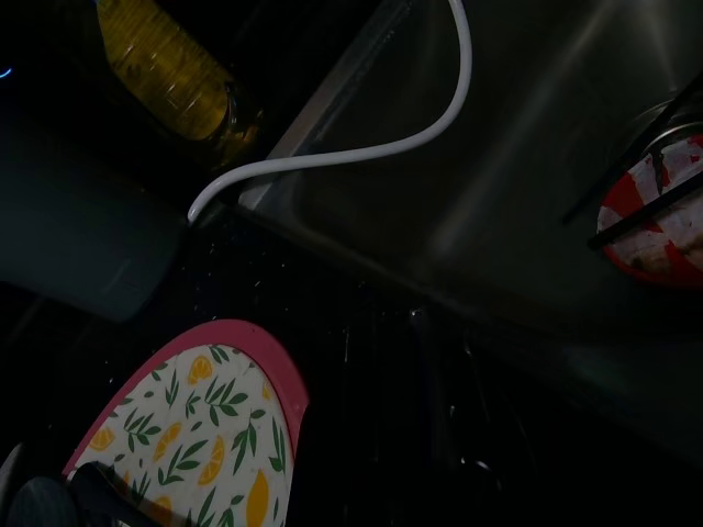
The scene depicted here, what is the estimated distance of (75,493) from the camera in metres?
0.215

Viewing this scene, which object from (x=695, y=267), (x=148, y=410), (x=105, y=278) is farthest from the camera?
(x=105, y=278)

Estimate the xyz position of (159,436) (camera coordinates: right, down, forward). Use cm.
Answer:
(-9.4, 8.5, 20.6)

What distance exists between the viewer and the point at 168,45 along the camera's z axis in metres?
0.339

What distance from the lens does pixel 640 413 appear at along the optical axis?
4.63 inches

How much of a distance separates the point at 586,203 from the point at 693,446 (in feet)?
1.113

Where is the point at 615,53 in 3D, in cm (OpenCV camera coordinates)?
(27.0, -21.4, 44.9)

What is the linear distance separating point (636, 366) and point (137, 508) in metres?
0.202

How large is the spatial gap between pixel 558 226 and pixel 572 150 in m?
0.086

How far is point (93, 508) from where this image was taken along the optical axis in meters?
0.199

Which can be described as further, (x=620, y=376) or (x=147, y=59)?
(x=147, y=59)

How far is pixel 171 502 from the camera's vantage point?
0.566 ft

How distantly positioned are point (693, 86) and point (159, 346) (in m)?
0.481

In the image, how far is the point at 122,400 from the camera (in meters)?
0.237

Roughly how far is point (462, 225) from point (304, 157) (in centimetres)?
17.8

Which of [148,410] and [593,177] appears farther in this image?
[593,177]

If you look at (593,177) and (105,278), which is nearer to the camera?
(105,278)

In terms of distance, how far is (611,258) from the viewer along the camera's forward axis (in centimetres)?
29.0

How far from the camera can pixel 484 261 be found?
41.5 cm

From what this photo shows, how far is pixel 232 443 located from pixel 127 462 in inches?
3.23

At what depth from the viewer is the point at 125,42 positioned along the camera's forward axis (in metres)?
0.328

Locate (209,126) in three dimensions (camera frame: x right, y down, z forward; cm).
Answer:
(-12.7, -11.5, 37.7)

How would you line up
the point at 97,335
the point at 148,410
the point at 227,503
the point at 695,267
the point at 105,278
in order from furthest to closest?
1. the point at 97,335
2. the point at 105,278
3. the point at 695,267
4. the point at 148,410
5. the point at 227,503
